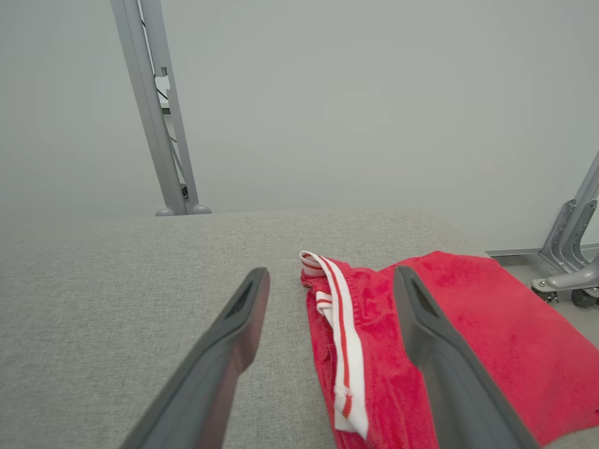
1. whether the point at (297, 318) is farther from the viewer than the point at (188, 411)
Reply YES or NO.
YES
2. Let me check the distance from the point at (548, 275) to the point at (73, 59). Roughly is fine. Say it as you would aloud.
one thousand one hundred eighty-four millimetres
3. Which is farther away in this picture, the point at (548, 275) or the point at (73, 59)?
the point at (548, 275)
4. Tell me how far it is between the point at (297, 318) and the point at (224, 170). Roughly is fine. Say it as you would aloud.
five hundred one millimetres
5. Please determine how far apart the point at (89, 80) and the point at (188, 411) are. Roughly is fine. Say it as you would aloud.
six hundred sixty-four millimetres
